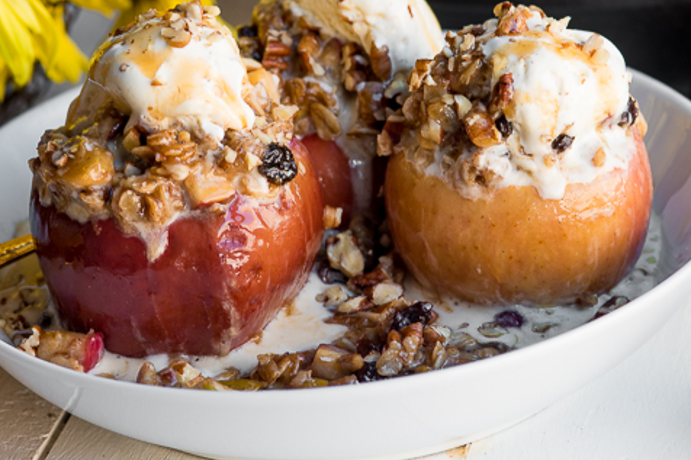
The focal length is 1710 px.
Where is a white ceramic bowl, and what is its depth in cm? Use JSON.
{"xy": [378, 404], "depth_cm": 40.6}
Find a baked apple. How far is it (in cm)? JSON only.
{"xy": [173, 193], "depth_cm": 43.4}
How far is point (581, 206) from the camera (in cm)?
45.1
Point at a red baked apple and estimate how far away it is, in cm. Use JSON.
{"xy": [187, 273], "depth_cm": 43.8}
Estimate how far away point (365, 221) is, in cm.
49.4
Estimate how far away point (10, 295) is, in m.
0.473
